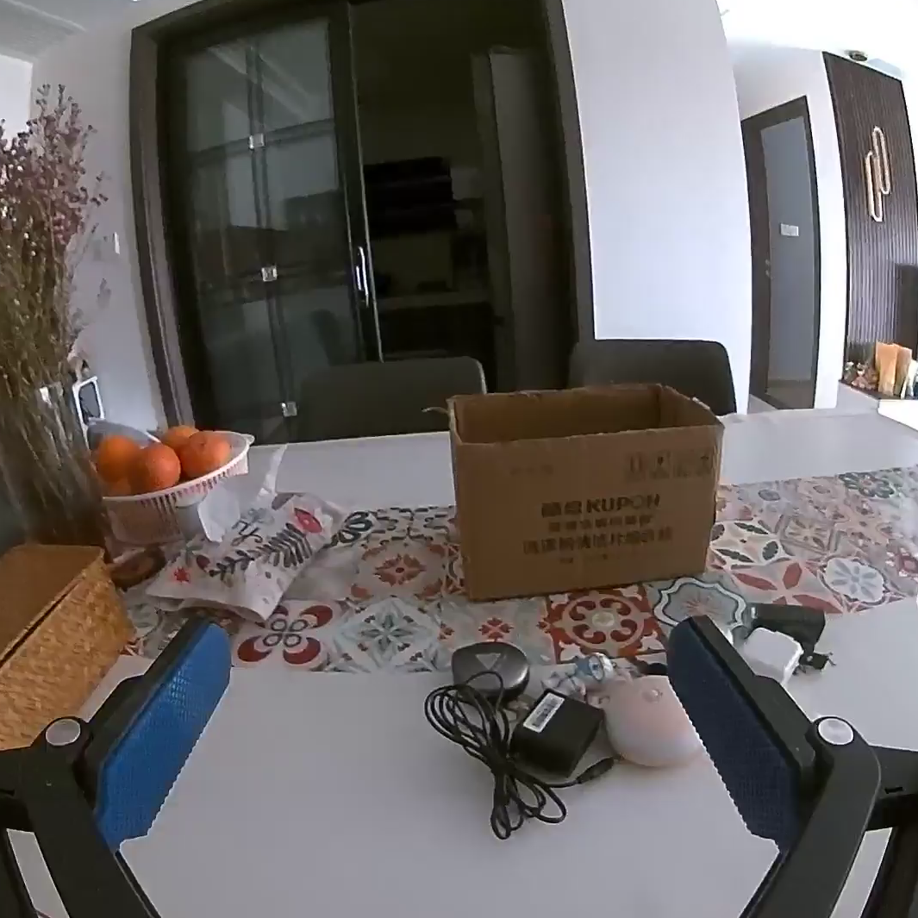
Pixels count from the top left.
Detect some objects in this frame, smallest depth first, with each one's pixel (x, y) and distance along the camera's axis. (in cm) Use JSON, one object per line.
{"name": "pink round object", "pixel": [646, 723], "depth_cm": 28.1}
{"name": "black power adapter", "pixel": [558, 730], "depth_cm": 28.8}
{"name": "cardboard box", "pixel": [571, 490], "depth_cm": 41.7}
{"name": "floral plastic bag", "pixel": [246, 573], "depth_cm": 44.4}
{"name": "orange fruit", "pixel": [156, 466], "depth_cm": 58.4}
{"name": "white fruit basket", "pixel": [154, 517], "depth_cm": 59.0}
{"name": "orange fruit", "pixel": [204, 452], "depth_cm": 63.0}
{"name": "orange fruit", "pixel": [114, 456], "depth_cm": 64.7}
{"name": "black chair", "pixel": [402, 396], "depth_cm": 97.6}
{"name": "black chair", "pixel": [700, 370], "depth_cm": 104.0}

